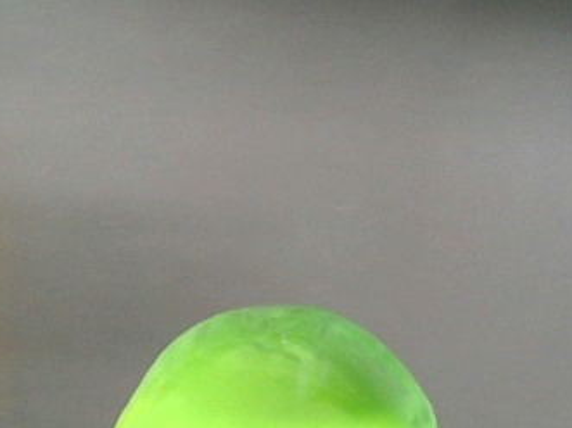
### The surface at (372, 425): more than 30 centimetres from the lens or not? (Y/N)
N

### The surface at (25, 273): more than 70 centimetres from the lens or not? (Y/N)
N

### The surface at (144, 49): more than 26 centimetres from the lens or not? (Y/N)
Y

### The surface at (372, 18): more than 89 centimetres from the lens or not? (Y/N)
N

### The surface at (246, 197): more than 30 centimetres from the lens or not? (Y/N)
Y

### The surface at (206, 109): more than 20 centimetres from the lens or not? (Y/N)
Y

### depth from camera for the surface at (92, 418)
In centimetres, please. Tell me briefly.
Estimated at 54.0 centimetres.

